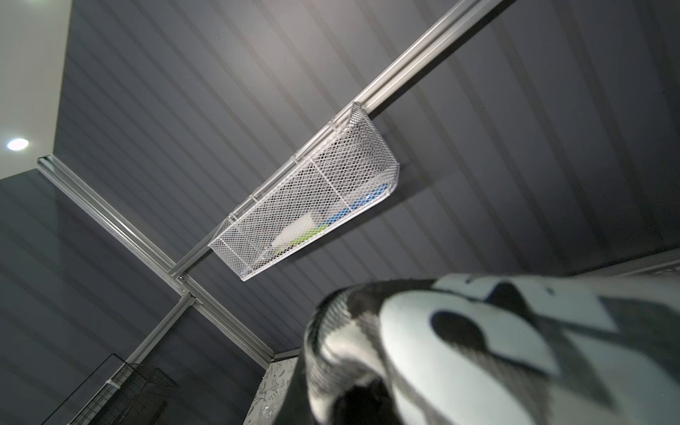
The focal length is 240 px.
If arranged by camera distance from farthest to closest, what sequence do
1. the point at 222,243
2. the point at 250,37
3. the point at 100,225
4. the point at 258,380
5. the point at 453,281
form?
the point at 258,380
the point at 100,225
the point at 222,243
the point at 250,37
the point at 453,281

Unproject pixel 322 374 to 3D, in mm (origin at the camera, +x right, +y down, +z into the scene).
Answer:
(-2, 42, 65)

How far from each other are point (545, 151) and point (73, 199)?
115.7cm

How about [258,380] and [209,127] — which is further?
[258,380]

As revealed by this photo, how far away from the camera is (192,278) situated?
82.4 cm

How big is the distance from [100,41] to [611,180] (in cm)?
93.1

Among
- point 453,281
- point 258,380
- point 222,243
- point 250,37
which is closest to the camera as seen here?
point 453,281

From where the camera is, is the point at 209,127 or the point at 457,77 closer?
the point at 457,77

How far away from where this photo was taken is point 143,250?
2.524ft

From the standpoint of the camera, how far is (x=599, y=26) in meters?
0.282

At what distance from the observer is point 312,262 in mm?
618

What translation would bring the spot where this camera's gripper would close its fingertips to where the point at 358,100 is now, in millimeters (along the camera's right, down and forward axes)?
(45, -210, 280)

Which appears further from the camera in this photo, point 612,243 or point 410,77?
point 612,243

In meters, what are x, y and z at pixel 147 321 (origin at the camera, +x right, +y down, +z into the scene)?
(-0.546, 0.316, 0.714)

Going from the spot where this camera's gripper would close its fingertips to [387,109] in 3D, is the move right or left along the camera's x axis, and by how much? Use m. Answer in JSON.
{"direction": "right", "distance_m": 0.094}

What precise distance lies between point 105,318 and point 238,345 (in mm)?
395

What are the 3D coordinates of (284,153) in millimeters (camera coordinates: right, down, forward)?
(-91, -104, 479)

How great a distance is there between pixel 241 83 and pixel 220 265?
0.519 meters

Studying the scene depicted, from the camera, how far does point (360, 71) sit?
370 mm

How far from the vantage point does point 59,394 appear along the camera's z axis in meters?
0.546

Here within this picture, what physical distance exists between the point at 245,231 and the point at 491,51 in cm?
47.8

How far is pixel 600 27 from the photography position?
0.927ft

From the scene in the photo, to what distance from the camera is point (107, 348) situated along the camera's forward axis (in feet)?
2.070

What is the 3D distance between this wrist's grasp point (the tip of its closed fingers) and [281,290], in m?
0.660

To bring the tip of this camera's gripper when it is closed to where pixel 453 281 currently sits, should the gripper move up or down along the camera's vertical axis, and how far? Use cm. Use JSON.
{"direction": "up", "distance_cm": 2.9}

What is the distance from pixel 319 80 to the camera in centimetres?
39.3

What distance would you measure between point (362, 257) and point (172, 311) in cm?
64.6
